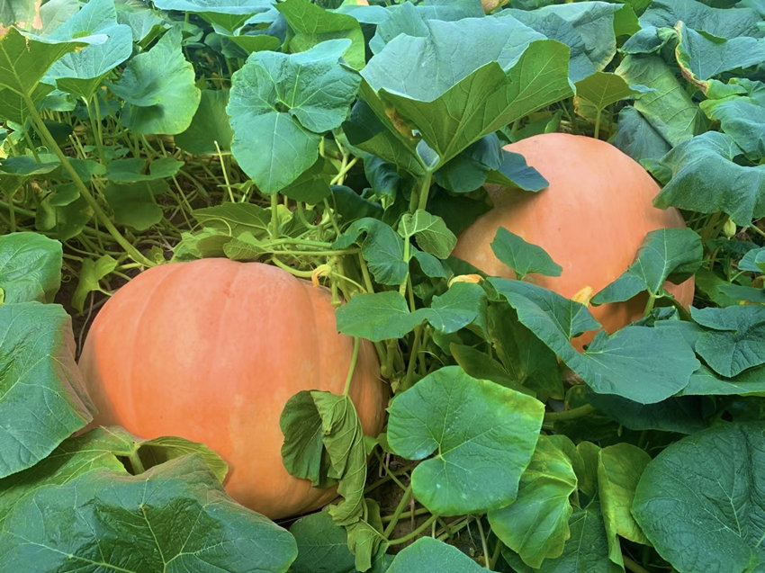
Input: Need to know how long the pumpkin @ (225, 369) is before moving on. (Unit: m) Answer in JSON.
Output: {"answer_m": 0.54}
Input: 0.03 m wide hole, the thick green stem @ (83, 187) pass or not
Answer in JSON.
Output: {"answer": true}
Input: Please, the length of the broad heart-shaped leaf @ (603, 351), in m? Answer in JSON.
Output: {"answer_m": 0.35}
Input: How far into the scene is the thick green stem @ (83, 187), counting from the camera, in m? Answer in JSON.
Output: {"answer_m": 2.04}
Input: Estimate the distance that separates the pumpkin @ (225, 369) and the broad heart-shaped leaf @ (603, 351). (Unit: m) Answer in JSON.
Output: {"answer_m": 0.64}
